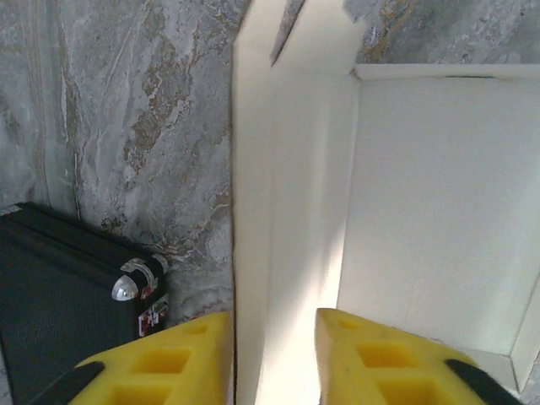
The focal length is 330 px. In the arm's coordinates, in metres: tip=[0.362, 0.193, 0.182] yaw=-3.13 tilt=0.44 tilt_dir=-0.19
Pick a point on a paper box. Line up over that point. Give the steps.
Paper box: pixel (386, 179)
Where the gripper would land: (370, 177)
Gap right in the image ≈ 0.012 m
Gap up in the image ≈ 0.000 m
Image right, in the arm's axes = (cos(yaw), sin(yaw)) = (cos(-3.13), sin(-3.13)) = (-1.000, -0.012)
Image up, in the arm's axes = (-sin(yaw), cos(yaw)) = (0.012, -1.000)
Move = gap right * image right + gap up * image up = 0.012 * (-1.000, -0.012) + 0.000 * (0.012, -1.000) = (-0.012, 0.000) m
Goal = tip + move = (0.362, 0.193) + (-0.012, 0.000) = (0.350, 0.193) m
Distance to move = sqrt((-0.012)^2 + 0.000^2) = 0.012 m
Lined up to begin with (within 0.02 m)? 0.012 < 0.02, so yes
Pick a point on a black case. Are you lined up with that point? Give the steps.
Black case: pixel (83, 291)
Where the gripper would land: (370, 177)
Gap right in the image ≈ -0.232 m
Gap up in the image ≈ -0.110 m
Image right, in the arm's axes = (cos(yaw), sin(yaw)) = (cos(-3.13), sin(-3.13)) = (-1.000, -0.012)
Image up, in the arm's axes = (-sin(yaw), cos(yaw)) = (0.012, -1.000)
Move = gap right * image right + gap up * image up = -0.232 * (-1.000, -0.012) + (-0.110) * (0.012, -1.000) = (0.231, 0.113) m
Goal = tip + move = (0.362, 0.193) + (0.231, 0.113) = (0.593, 0.306) m
Distance to move = sqrt(0.231^2 + 0.113^2) = 0.257 m
Lined up (within 0.02 m)? 0.257 >= 0.02, so no
